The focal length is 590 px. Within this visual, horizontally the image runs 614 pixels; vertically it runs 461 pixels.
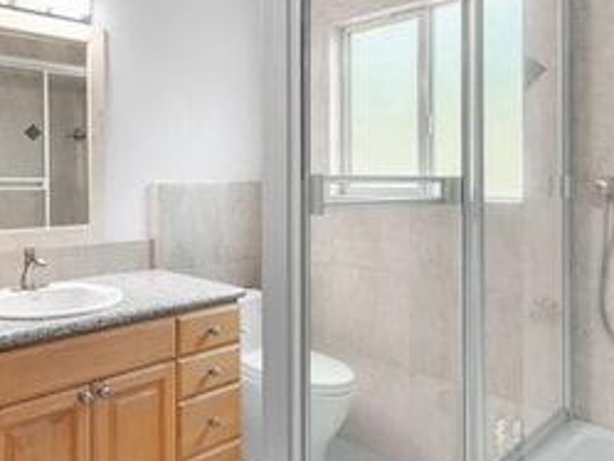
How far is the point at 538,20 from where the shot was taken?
183 centimetres

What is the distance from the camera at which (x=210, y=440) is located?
2.15 metres

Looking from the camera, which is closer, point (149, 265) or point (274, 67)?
point (274, 67)

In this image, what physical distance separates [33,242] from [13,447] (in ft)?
2.65

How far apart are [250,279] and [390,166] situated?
156cm

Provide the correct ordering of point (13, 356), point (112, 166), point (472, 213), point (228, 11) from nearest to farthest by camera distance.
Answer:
point (13, 356)
point (472, 213)
point (112, 166)
point (228, 11)

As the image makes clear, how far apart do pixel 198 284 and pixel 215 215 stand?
0.63 metres

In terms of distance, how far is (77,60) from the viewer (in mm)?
2186

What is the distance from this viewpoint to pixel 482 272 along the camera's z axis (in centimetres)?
191

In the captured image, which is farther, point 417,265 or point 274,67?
point 417,265

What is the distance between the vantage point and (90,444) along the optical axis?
5.74 feet

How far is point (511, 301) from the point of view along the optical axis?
197 cm

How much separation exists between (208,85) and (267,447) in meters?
2.10

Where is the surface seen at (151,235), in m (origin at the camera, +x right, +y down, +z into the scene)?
(-0.71, 0.02, 2.56)

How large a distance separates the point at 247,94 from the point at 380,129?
162 cm

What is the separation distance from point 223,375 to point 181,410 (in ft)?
0.70

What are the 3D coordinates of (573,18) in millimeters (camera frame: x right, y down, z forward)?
(741, -629, 1860)

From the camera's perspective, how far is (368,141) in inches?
58.9

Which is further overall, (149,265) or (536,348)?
(149,265)

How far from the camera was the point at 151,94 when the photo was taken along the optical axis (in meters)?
2.52

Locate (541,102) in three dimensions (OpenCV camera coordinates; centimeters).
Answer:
(65, -39, 186)

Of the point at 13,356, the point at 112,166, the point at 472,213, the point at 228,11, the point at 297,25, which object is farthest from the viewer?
the point at 228,11

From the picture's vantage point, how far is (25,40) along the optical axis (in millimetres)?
2025
